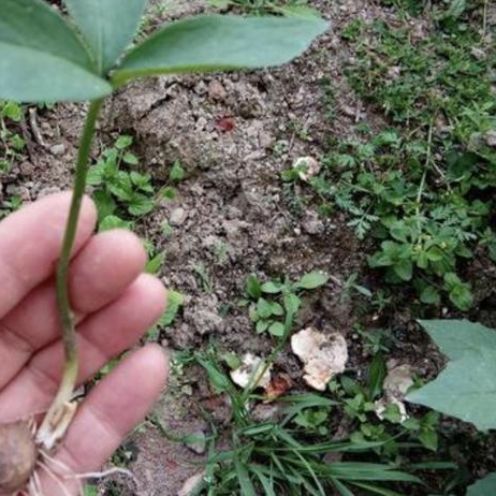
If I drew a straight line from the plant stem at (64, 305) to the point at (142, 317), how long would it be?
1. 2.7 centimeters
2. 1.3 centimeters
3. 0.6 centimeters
1.
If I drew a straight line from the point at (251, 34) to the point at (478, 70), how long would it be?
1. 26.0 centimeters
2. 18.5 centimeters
2.
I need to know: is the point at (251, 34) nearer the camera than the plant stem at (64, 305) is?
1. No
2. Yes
2.
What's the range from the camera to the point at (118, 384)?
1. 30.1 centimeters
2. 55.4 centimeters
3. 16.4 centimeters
1.
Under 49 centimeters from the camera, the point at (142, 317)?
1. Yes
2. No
1.
